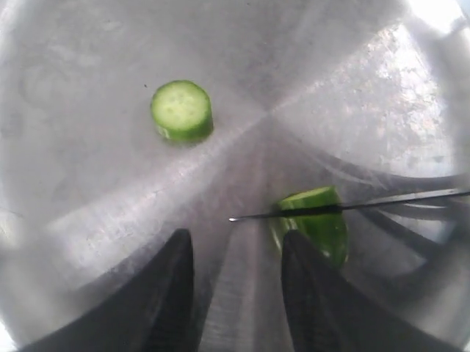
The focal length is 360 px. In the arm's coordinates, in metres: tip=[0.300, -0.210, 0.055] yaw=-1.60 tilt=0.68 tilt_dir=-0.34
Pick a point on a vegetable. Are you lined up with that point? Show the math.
Vegetable: pixel (317, 225)
Where the gripper would land if lowered vertically: (222, 257)
Error right in the image ≈ 0.035 m
Error up in the image ≈ 0.012 m
Image right, in the arm's axes = (cos(yaw), sin(yaw)) = (cos(-1.60), sin(-1.60)) = (-0.029, -1.000)
Image up, in the arm's axes = (-sin(yaw), cos(yaw)) = (1.000, -0.029)
Move = error right × image right + error up × image up = 0.035 × (-0.029, -1.000) + 0.012 × (1.000, -0.029) = (0.011, -0.035) m
Goal = tip + move = (0.300, -0.210) + (0.011, -0.035) = (0.311, -0.245) m
Length of the move = √(0.011² + (-0.035)²) = 0.037 m
Lined up (within 0.02 m)? 0.037 ≥ 0.02, so no
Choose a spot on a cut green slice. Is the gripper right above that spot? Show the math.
Cut green slice: pixel (181, 109)
Where the gripper would land if lowered vertically: (222, 257)
Error right in the image ≈ -0.020 m
Error up in the image ≈ 0.058 m
Image right, in the arm's axes = (cos(yaw), sin(yaw)) = (cos(-1.60), sin(-1.60)) = (-0.029, -1.000)
Image up, in the arm's axes = (-sin(yaw), cos(yaw)) = (1.000, -0.029)
Move = error right × image right + error up × image up = -0.020 × (-0.029, -1.000) + 0.058 × (1.000, -0.029) = (0.059, 0.018) m
Goal = tip + move = (0.300, -0.210) + (0.059, 0.018) = (0.359, -0.192) m
Length of the move = √(0.059² + 0.018²) = 0.062 m
Lined up (within 0.02 m)? 0.062 ≥ 0.02, so no
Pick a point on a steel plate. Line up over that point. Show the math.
Steel plate: pixel (81, 191)
Where the gripper would land if lowered vertically: (222, 257)
Error right in the image ≈ -0.055 m
Error up in the image ≈ 0.024 m
Image right, in the arm's axes = (cos(yaw), sin(yaw)) = (cos(-1.60), sin(-1.60)) = (-0.029, -1.000)
Image up, in the arm's axes = (-sin(yaw), cos(yaw)) = (1.000, -0.029)
Move = error right × image right + error up × image up = -0.055 × (-0.029, -1.000) + 0.024 × (1.000, -0.029) = (0.026, 0.054) m
Goal = tip + move = (0.300, -0.210) + (0.026, 0.054) = (0.326, -0.156) m
Length of the move = √(0.026² + 0.054²) = 0.060 m
Already lined up (within 0.02 m)? 0.060 ≥ 0.02, so no
